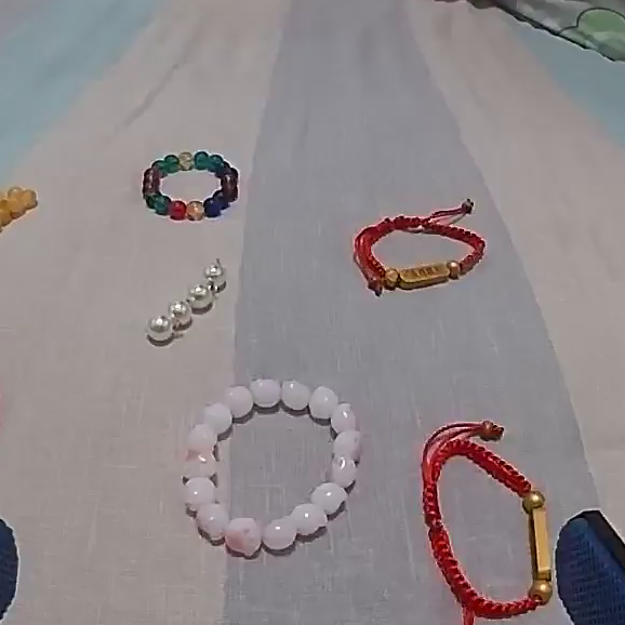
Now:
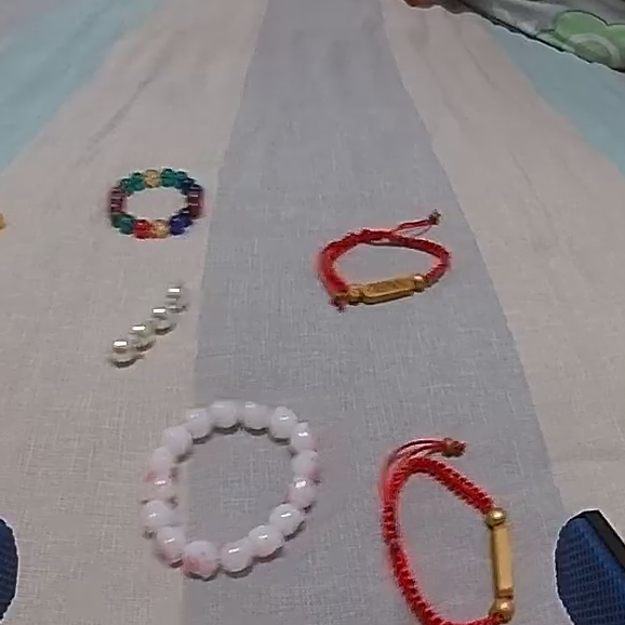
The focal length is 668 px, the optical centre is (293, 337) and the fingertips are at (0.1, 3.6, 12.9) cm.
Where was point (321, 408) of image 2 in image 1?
[359, 390]
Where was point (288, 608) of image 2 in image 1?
[328, 587]
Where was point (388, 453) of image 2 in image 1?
[428, 435]
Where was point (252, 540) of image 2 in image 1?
[295, 518]
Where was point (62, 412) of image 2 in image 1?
[98, 390]
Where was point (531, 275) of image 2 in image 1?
[560, 265]
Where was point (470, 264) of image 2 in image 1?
[502, 253]
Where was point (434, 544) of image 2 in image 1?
[475, 526]
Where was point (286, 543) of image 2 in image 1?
[328, 522]
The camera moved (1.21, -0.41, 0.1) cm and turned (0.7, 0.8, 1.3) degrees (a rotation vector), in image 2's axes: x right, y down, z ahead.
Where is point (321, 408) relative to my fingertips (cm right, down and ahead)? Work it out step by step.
Match in image 1: (359, 390)
Lens distortion: small
Corrected for the turn = (359, 390) rotated by (-0.7, -0.8, -1.3) degrees = (351, 397)
Shift in x = 351 - 321 = 30 px
Pixels from centre = 351 - 293 = 58 px
Depth = (focal length * move right - pixels from centre * move ahead) / shift = (668 * 1.21 - 58 * 0.1) / 30 = (808.28 - 5.8) / 30 = 802.48 / 30 = 26.7 cm
Right of the camera = (x - centre x) * depth / focal length = (321 - 293) * 26.7 / 668 = 1.1 cm
Down from the camera = (y - centre y) * depth / focal length = (408 - 337) * 26.7 / 668 = 2.8 cm
Offset = (right, down, depth) - fingertips = (1.1, 2.8, 26.7) - (0.1, 3.6, 12.9) = (1.0, -0.8, 13.8) cm
Between the fingers? no
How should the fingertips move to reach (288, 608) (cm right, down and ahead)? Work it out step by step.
Match in image 1: (328, 587)
Lens distortion: noticeable, but triangulation still works here
Corrected for the turn = (328, 587) rotated by (-0.7, -0.8, -1.3) degrees = (325, 595)
Shift in x = 325 - 288 = 37 px
Pixels from centre = 325 - 293 = 32 px
Depth = (focal length * move right - pixels from centre * move ahead) / shift = (668 * 1.21 - 32 * 0.1) / 37 = (808.28 - 3.2) / 37 = 805.08 / 37 = 21.8 cm
Right of the camera ≈ -0.2 cm
Down from the camera ≈ 9.4 cm
Offset = (right, down, depth) - fingertips = (-0.2, 9.4, 21.8) - (0.1, 3.6, 12.9) = (-0.3, 5.8, 8.9) cm
Between the fingers? no
